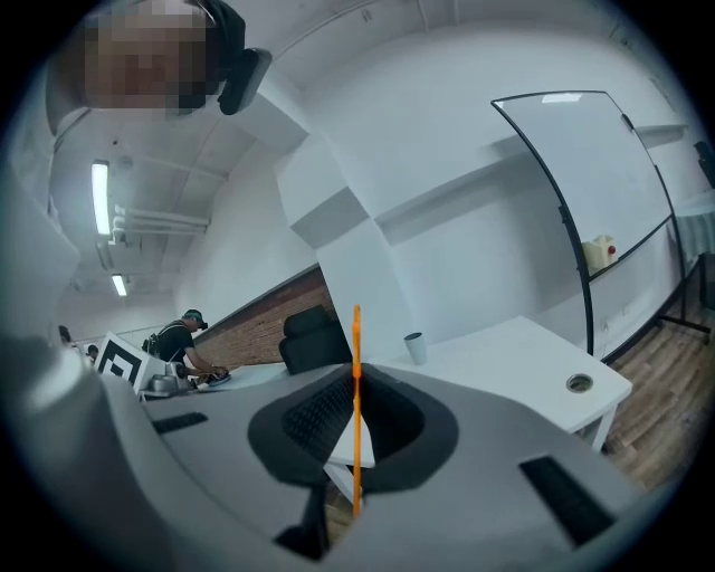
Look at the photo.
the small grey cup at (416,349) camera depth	59.5 cm
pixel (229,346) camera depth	207.5 cm
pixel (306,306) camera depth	132.6 cm
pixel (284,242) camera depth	119.7 cm
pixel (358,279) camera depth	89.6 cm
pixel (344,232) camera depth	91.0 cm
